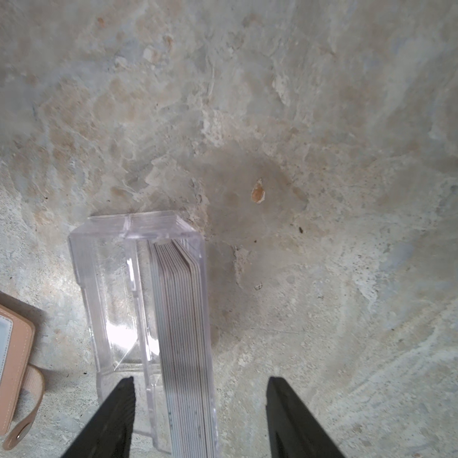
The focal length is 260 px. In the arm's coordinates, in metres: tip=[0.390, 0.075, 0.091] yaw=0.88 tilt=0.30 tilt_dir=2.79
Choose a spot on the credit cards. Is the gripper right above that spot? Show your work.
Credit cards: pixel (187, 317)
Where the gripper would land: (205, 371)
Gap right in the image ≈ -0.008 m
Gap up in the image ≈ 0.022 m
Image right, in the arm's axes = (cos(yaw), sin(yaw)) = (cos(0.88), sin(0.88)) = (0.637, 0.771)
Image up, in the arm's axes = (-sin(yaw), cos(yaw)) = (-0.771, 0.637)
Move = gap right × image right + gap up × image up = -0.008 × (0.637, 0.771) + 0.022 × (-0.771, 0.637) = (-0.022, 0.008) m
Goal = tip + move = (0.390, 0.075) + (-0.022, 0.008) = (0.368, 0.083) m
Distance to move = √((-0.022)² + 0.008²) = 0.023 m
Lined up (within 0.02 m)? 0.023 ≥ 0.02, so no
